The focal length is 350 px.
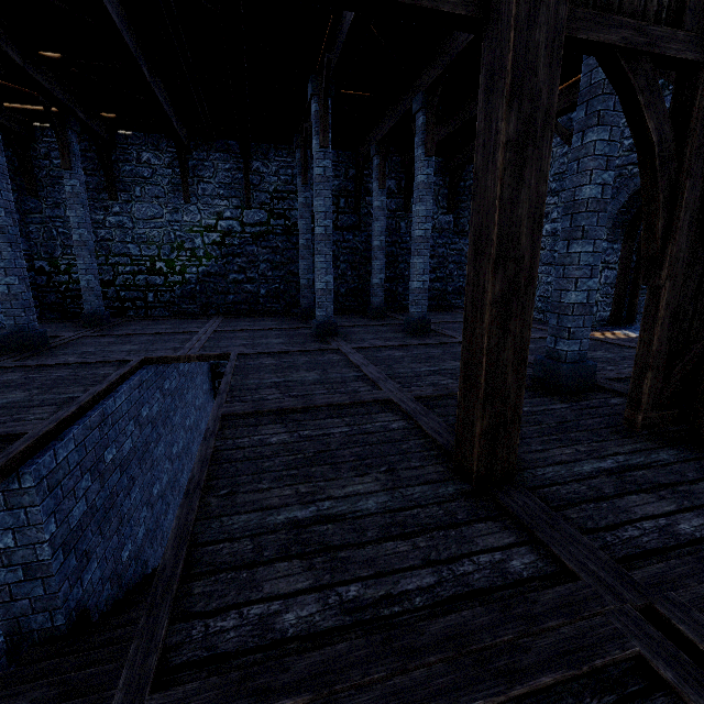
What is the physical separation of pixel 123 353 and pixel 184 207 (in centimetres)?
756

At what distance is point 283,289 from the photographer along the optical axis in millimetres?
13195

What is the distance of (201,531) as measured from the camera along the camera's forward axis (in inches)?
84.1

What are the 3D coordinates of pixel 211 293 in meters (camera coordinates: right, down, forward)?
(-5.18, -2.17, 12.99)

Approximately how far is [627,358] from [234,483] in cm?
709

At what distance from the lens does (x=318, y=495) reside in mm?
2484

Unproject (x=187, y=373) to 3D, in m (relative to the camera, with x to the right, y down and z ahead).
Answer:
(-4.45, 0.58, 9.52)

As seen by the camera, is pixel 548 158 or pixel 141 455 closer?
pixel 548 158

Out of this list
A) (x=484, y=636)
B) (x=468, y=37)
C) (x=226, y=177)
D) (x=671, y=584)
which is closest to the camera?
(x=484, y=636)

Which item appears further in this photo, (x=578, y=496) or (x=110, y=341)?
(x=110, y=341)

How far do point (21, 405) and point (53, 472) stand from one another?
1.41 m

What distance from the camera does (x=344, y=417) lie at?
382 centimetres

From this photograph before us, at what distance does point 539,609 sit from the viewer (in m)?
1.61

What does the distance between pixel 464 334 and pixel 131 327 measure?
10.4 metres

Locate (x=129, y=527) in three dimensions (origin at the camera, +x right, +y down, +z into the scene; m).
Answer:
(-3.22, 2.54, 5.09)

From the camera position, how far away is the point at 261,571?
185 cm

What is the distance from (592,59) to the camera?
3961 mm

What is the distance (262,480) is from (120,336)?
314 inches

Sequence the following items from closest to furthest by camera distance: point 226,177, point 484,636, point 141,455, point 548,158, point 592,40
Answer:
point 484,636 < point 548,158 < point 592,40 < point 141,455 < point 226,177

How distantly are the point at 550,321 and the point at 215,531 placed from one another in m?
4.59

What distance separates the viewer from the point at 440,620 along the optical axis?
1.56 meters

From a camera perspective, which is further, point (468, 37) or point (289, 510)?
point (468, 37)

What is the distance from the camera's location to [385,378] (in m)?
5.08
